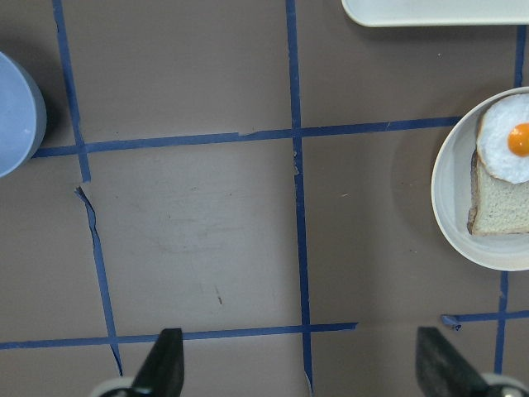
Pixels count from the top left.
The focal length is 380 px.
the fried egg offset from the gripper tips along pointing direction: 0.25m
forward TCP travel left to the bread: 0.27m
end effector tip to the plate @ (500, 252) distance: 0.38m
the fried egg L/R of the fingertips: Right
gripper aim correction toward the bread: Right by 0.24m; up by 0.02m
the fried egg up/down from approach axis (gripper frame): Up by 0.09m
